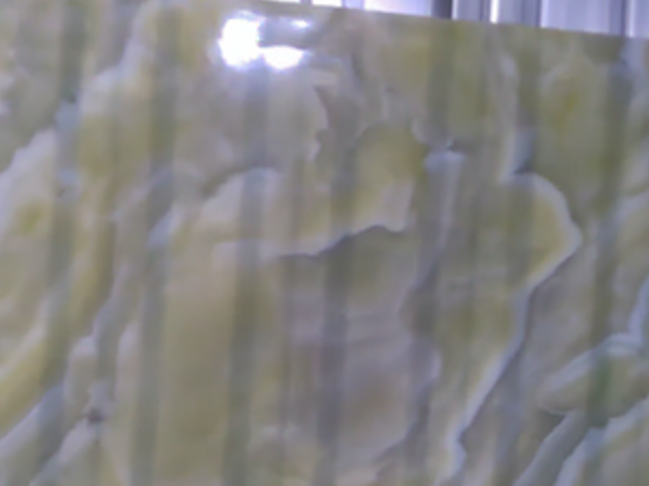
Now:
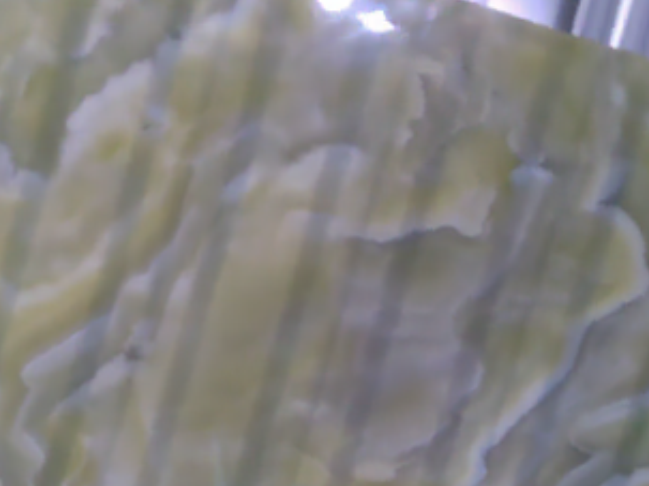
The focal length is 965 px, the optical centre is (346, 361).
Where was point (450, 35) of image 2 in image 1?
[336, 44]
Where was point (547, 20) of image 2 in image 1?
[424, 10]
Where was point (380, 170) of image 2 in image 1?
[297, 185]
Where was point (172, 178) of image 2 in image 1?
[97, 237]
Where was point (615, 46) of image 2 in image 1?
[495, 20]
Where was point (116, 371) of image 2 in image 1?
[82, 436]
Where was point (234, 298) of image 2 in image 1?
[183, 340]
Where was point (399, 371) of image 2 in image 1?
[359, 375]
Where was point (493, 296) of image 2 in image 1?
[433, 282]
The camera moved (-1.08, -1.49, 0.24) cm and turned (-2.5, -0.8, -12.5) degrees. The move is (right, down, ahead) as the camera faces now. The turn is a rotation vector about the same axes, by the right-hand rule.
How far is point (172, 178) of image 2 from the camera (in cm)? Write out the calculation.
In image 1: (97, 237)
Lens distortion: small
Without the rotation = (97, 237) rotated by (2.5, 0.8, 12.5) degrees = (147, 145)
Parallax in y = 145 - 178 = -33 px
Pixels from centre = 145 - 361 = -216 px
Depth = (focal length * move down - pixels from centre * move ahead) / parallax = (965 * (-1.49) - (-216) * 0.24) / (-33) = (-1437.85 - (-51.84)) / (-33) = -1386.01 / (-33) = 42.0 cm
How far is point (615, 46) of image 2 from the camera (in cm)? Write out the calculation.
In image 1: (495, 20)
Lens distortion: small
Without the rotation = (495, 20) rotated by (2.5, 0.8, 12.5) degrees = (587, 14)
Parallax in y = 14 - 46 = -32 px
Pixels from centre = 14 - 361 = -347 px
Depth = (focal length * move down - pixels from centre * move ahead) / parallax = (965 * (-1.49) - (-347) * 0.24) / (-32) = (-1437.85 - (-83.28)) / (-32) = -1354.57 / (-32) = 42.3 cm
